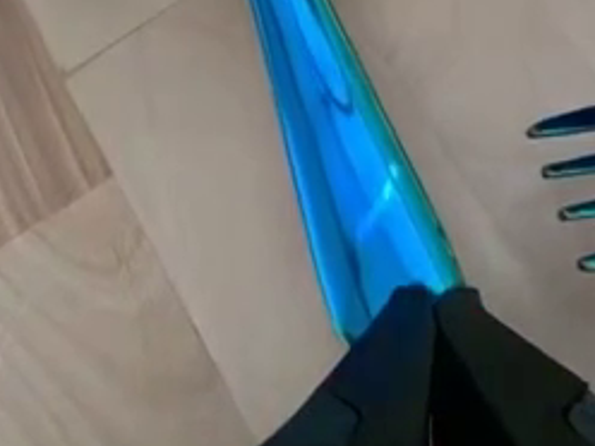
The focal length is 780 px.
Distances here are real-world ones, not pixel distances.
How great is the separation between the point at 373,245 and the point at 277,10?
0.04 meters

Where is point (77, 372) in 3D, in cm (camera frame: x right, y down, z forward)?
(-3.3, 2.3, 12.4)

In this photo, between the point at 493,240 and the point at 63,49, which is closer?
the point at 493,240

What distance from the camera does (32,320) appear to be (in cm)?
12.7

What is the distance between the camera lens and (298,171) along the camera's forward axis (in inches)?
4.64

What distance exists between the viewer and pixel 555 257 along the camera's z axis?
0.358 feet

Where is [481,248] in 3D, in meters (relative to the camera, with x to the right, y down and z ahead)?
(0.027, 0.004, 0.112)

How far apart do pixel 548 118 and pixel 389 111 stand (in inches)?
0.94

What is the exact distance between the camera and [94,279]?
0.13 meters

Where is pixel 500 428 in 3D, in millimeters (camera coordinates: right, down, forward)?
(18, 18, 69)

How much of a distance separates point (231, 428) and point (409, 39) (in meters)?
0.07

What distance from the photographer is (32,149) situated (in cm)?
13.3

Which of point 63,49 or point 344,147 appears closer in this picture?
point 344,147

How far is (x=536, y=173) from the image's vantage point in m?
0.11

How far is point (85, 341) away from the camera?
12.4 cm

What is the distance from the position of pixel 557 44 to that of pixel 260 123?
0.156 ft

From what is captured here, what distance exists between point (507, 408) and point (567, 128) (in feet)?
0.18

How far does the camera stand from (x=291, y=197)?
12.0 centimetres

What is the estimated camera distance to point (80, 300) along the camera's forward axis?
0.13m

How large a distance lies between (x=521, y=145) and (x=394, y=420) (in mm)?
59

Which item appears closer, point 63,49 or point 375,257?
point 375,257
